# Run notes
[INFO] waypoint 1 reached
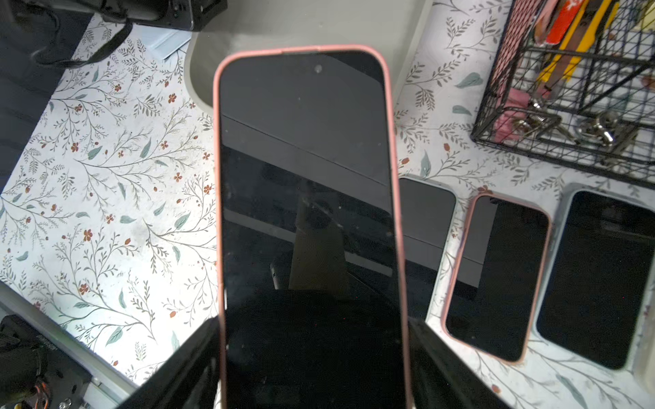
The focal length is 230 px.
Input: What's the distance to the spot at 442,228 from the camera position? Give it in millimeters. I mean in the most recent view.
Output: The range from the camera to the spot at 442,228 is 260mm.
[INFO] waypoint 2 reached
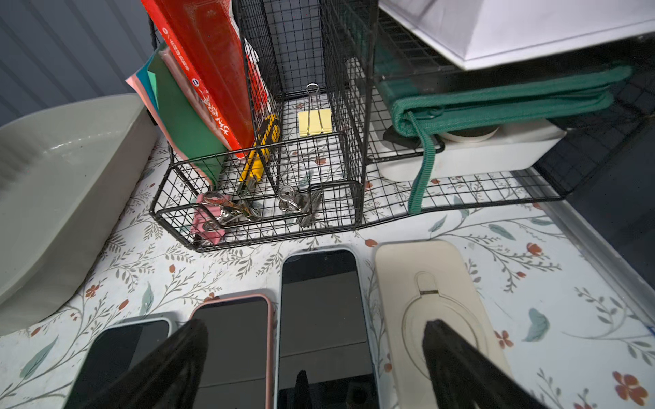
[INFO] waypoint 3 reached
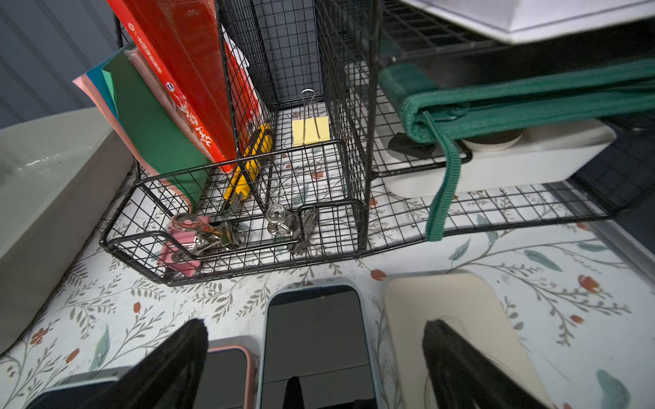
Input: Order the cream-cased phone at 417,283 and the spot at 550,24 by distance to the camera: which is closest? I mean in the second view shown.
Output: Checking the cream-cased phone at 417,283 against the spot at 550,24, the one with less depth is the spot at 550,24.
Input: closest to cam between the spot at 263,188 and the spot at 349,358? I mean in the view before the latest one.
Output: Out of the spot at 263,188 and the spot at 349,358, closest to the camera is the spot at 349,358.
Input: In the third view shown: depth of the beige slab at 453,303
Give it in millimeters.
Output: From the lens, the beige slab at 453,303 is about 166mm away.
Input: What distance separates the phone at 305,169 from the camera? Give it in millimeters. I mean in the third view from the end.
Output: Relative to the camera, the phone at 305,169 sits at a depth of 98mm.
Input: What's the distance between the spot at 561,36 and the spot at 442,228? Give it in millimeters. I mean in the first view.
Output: A string stretched from the spot at 561,36 to the spot at 442,228 would measure 236mm.
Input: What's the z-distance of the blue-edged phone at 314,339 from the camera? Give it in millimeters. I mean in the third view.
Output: The blue-edged phone at 314,339 is at a depth of 160mm.
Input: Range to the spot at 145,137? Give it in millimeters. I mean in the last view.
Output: In camera coordinates, the spot at 145,137 has a depth of 202mm.
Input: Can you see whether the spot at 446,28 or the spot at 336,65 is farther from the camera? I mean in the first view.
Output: For the spot at 446,28 versus the spot at 336,65, the deeper object is the spot at 446,28.
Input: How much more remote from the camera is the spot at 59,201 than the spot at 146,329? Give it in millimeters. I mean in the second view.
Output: How much farther the spot at 59,201 is than the spot at 146,329 from the camera: 138mm.
